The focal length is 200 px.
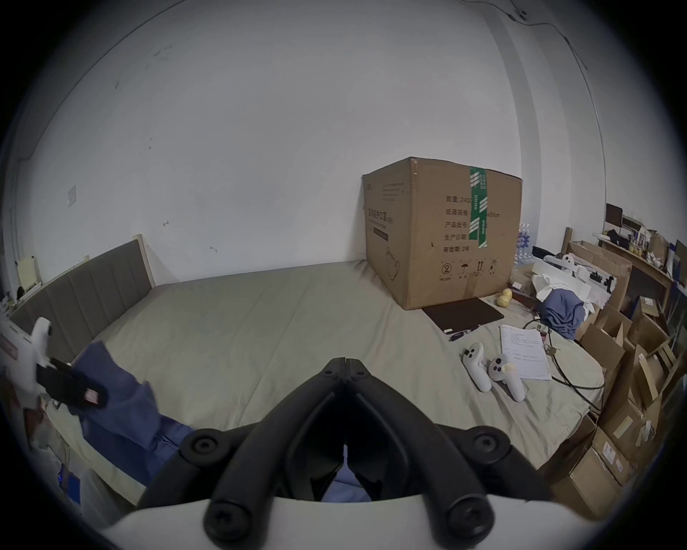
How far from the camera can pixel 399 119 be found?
0.910 m

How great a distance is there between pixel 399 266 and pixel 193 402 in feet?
2.386

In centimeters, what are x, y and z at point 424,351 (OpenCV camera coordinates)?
(21.0, 19.5, 47.2)

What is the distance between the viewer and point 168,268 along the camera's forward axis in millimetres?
1038

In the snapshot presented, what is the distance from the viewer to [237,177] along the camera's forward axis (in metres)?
0.938

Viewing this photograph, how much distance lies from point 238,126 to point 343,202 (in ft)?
2.469

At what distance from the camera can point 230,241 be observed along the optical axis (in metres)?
1.059

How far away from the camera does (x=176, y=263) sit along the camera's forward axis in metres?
1.040

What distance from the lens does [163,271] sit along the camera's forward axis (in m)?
1.039

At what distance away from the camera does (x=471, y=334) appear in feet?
1.657

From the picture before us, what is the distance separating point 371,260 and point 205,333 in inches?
33.83

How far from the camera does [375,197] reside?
867 millimetres

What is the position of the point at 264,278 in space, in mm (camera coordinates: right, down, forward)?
(-407, 17, 1009)

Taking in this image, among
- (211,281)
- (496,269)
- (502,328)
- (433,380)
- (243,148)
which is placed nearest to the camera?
(433,380)

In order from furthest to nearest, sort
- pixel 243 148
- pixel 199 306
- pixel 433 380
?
pixel 243 148
pixel 199 306
pixel 433 380

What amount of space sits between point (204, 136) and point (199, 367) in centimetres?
117.5

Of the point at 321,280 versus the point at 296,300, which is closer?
the point at 296,300

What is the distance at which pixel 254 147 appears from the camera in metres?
0.890

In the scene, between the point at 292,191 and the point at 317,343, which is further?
the point at 292,191

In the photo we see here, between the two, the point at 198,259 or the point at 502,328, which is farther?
the point at 198,259

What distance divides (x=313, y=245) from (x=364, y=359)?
802 millimetres

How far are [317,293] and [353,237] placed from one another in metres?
0.480

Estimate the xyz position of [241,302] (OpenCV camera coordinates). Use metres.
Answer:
(-0.421, 0.111, 0.773)
